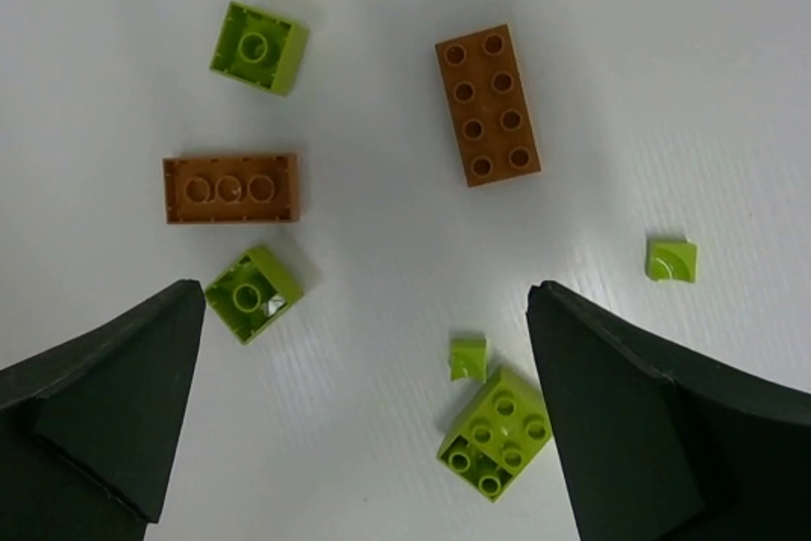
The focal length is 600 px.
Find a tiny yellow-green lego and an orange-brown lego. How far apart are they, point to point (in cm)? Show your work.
Tiny yellow-green lego: at (470, 352), depth ~ 26.2 cm
Orange-brown lego: at (476, 62), depth ~ 25.1 cm
Offset in the image plane ~ 12.4 cm
Depth offset = 26.2 - 25.1 = 1.1 cm
Distance = sqrt(offset in the image plane**2 + depth offset**2) = sqrt(12.4**2 + 1.1**2) = 12.4 cm
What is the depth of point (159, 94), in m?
0.289
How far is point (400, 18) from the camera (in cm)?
26.4
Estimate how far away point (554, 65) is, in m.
0.253
